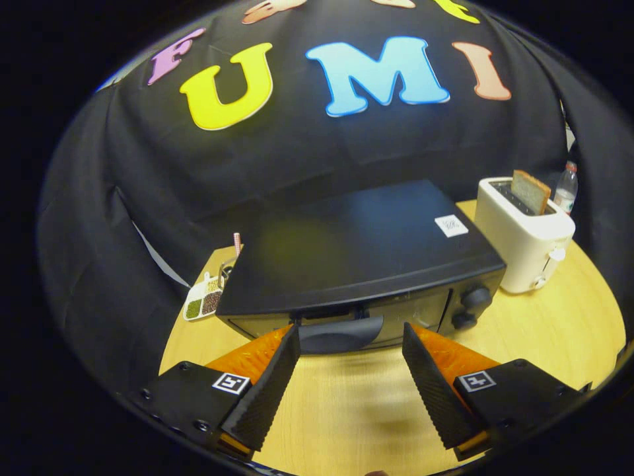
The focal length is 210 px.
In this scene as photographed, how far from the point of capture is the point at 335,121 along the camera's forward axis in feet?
1.65

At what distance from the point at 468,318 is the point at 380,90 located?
62.6 centimetres

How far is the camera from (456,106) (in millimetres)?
414

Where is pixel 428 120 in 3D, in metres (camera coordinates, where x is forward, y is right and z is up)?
(0.463, 0.302, 0.399)

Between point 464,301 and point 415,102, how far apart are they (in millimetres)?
599

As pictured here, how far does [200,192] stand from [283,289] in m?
0.63

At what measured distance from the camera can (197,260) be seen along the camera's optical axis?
83.0cm

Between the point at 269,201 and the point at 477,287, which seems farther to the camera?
the point at 269,201

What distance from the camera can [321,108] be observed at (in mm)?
480

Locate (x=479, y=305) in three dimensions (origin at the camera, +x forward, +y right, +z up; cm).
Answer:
(14.0, 14.2, -7.1)

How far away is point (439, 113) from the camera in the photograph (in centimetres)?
44.1

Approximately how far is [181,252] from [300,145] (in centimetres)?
71.6

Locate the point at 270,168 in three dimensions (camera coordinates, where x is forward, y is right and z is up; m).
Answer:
(0.595, -0.146, 0.235)

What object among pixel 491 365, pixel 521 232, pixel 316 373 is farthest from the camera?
pixel 316 373

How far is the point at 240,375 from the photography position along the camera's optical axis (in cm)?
7.6

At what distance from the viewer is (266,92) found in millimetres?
450

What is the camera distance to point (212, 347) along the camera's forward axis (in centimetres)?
34.7

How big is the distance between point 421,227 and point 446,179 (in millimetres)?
515

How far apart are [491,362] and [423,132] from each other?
645mm

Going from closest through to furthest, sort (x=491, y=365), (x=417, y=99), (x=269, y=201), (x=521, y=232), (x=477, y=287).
(x=491, y=365) → (x=477, y=287) → (x=521, y=232) → (x=417, y=99) → (x=269, y=201)

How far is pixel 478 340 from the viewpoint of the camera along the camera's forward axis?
20.6 centimetres

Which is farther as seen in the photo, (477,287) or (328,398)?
(328,398)

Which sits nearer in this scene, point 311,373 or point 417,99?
point 311,373
